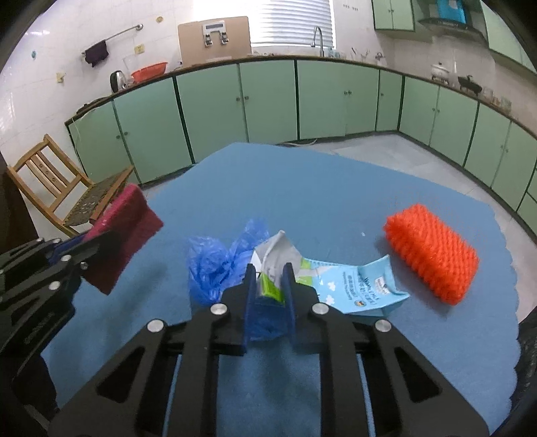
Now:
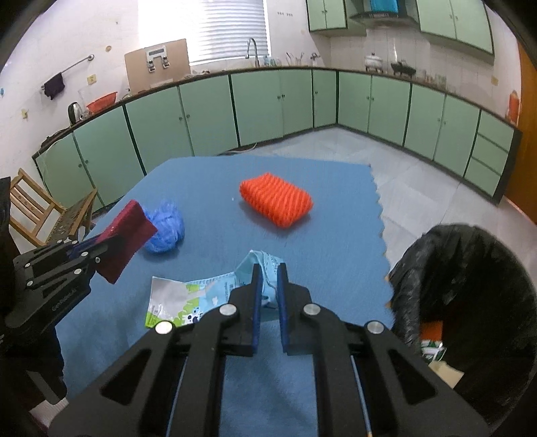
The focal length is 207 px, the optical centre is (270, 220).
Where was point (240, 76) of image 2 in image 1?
[306, 63]
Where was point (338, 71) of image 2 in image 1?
[404, 76]
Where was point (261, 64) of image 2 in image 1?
[326, 55]
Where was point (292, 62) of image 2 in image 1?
[357, 58]
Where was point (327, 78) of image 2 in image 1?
[393, 81]
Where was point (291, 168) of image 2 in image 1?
[417, 192]
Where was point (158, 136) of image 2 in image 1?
[211, 115]
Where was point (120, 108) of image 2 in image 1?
[169, 79]
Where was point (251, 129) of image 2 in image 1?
[312, 122]
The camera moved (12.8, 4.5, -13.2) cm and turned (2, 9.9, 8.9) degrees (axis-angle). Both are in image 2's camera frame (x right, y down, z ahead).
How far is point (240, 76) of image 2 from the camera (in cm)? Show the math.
Match in image 1: (306, 63)
Lens distortion: too large to triangulate
Estimated depth ≈ 137.8 cm
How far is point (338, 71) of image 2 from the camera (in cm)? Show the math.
Match in image 1: (404, 76)
Lens distortion: too large to triangulate
Estimated depth ≈ 181.8 cm
